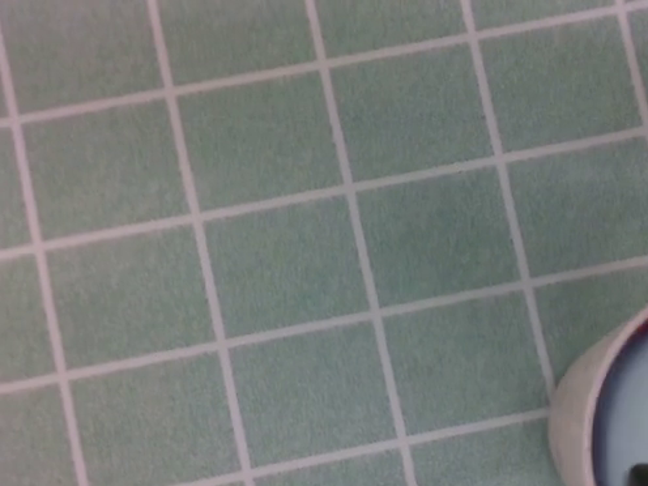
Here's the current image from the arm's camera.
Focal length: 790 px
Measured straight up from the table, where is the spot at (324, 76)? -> 0.0 centimeters.
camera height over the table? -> 27.1 centimeters.
